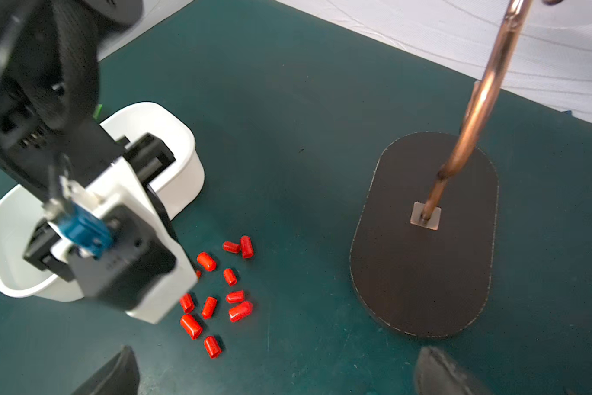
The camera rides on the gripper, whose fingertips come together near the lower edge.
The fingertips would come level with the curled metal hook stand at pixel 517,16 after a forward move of 12.0 cm.
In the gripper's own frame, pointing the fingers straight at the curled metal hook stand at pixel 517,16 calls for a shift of 13.0 cm right and 10.2 cm up.
